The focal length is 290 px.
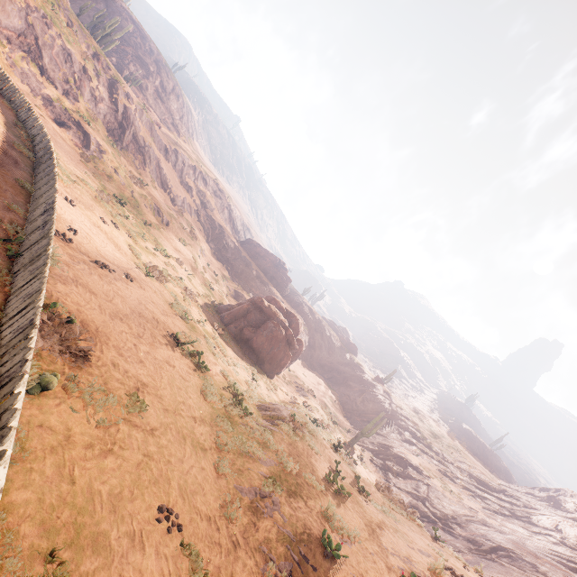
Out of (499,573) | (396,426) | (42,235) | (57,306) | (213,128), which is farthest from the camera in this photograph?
(213,128)

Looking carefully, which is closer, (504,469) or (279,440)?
(279,440)

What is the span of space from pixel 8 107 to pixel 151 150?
23379mm

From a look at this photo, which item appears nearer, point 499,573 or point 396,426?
point 499,573

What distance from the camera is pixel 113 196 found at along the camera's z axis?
71.0 feet

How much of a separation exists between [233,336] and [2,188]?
1680 centimetres

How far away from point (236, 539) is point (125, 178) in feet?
94.9

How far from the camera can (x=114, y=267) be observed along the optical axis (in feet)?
36.5

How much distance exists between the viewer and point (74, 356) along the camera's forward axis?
5066 millimetres

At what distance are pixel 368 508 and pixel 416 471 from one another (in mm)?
26750

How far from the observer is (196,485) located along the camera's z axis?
6051mm

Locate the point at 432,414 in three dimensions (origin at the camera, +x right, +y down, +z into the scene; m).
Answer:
(32.77, 28.66, 65.75)

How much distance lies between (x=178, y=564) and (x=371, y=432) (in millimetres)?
29485

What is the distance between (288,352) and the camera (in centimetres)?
2433

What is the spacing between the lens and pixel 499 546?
21422mm

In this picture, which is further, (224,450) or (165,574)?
(224,450)

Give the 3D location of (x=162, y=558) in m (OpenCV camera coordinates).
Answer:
(-1.86, 3.99, 4.26)

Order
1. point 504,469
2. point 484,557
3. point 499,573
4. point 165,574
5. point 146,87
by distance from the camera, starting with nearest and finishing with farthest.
1. point 165,574
2. point 499,573
3. point 484,557
4. point 146,87
5. point 504,469

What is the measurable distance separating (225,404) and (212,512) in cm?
458

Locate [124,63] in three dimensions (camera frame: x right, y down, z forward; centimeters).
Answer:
(-2917, -4011, 5144)

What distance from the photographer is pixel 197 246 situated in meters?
34.8

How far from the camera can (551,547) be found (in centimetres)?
2600

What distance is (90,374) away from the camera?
18.7 feet
